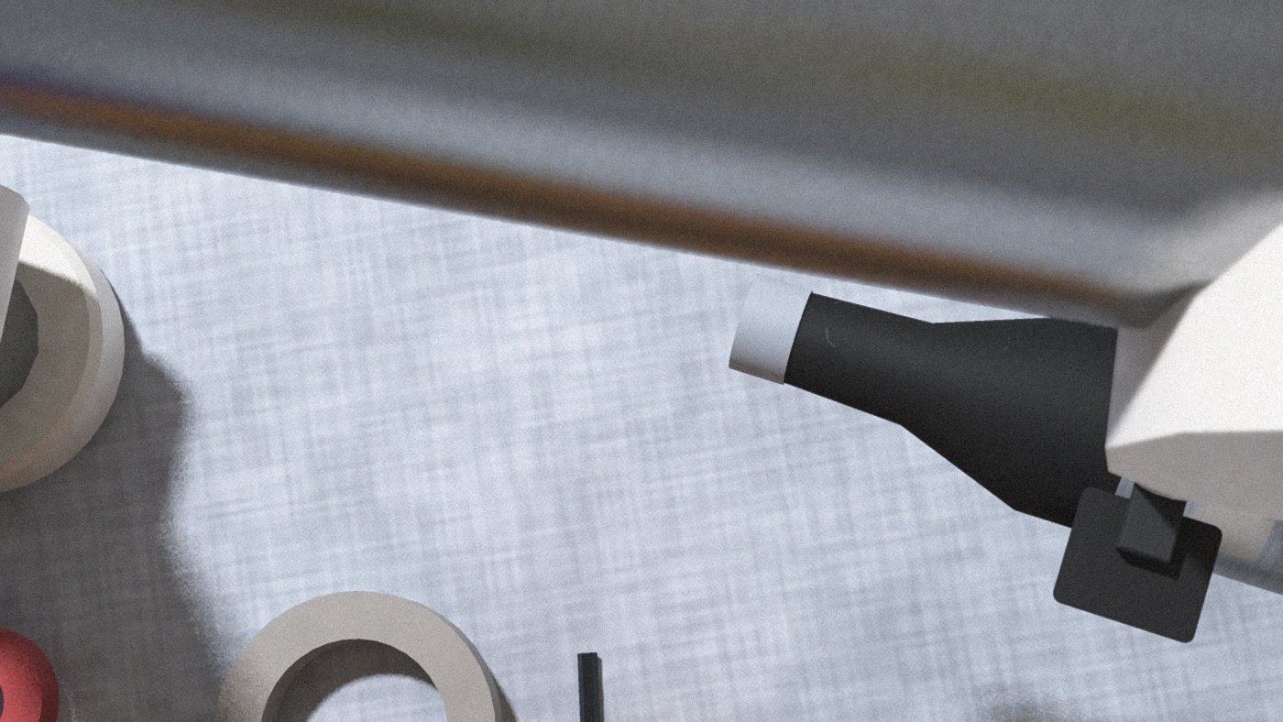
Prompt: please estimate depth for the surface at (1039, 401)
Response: Maybe 0.488 m.

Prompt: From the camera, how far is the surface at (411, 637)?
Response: Roughly 0.706 m from the viewpoint.

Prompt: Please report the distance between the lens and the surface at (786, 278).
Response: Maybe 0.750 m.

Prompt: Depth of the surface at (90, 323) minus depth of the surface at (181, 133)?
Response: The gap is 0.521 m.

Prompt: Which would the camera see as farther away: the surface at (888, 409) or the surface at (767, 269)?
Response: Looks like the surface at (767, 269).

